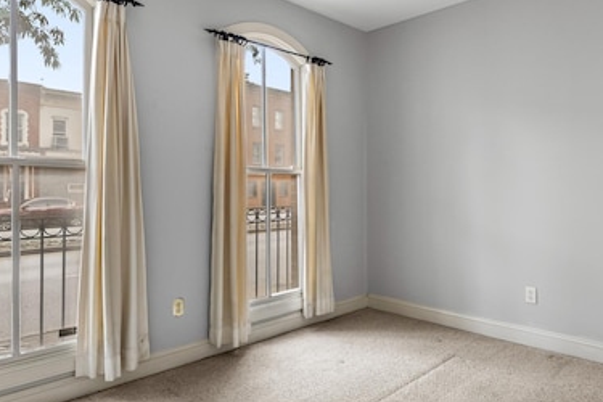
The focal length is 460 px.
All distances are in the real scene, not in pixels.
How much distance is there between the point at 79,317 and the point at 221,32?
203 cm

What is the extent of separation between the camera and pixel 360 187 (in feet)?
14.6

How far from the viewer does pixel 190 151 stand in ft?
10.3

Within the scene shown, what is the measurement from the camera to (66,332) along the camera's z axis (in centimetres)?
274

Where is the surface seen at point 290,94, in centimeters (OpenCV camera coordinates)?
(-8, -92, 394)

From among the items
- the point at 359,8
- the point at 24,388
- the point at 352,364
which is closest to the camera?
the point at 24,388

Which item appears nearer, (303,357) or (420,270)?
(303,357)

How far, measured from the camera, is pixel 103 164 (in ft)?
8.71

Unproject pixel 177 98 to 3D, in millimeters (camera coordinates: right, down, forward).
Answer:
(-805, -673, 3076)

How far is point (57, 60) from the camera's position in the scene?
2.66 m

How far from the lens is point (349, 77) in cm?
432

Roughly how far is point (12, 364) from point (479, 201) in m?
3.26

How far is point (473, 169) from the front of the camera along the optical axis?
366 cm

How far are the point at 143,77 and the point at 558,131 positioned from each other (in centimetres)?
283

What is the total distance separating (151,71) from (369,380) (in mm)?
2364

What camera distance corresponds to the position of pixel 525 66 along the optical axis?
10.9ft

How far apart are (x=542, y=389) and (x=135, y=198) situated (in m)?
2.64

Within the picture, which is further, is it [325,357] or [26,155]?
[325,357]

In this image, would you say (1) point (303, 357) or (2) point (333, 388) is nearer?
(2) point (333, 388)

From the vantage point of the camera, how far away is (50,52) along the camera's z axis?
265cm

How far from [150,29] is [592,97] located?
295 centimetres

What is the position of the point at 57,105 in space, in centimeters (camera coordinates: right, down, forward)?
(-137, -54, 267)

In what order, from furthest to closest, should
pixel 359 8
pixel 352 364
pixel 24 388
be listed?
1. pixel 359 8
2. pixel 352 364
3. pixel 24 388
